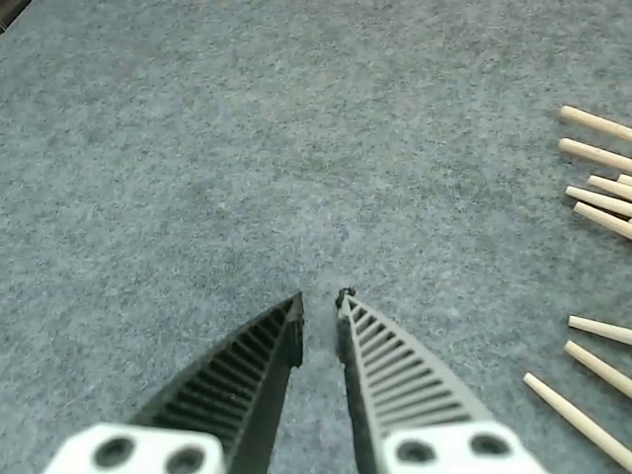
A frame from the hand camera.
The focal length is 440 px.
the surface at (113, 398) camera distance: 21.2 cm
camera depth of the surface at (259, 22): 32.4 cm
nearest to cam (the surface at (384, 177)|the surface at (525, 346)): the surface at (525, 346)
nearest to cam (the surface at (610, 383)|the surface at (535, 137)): the surface at (610, 383)
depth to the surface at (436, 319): 19.3 cm
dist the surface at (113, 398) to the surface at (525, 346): 18.6 cm
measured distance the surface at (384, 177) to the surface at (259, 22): 17.1 cm
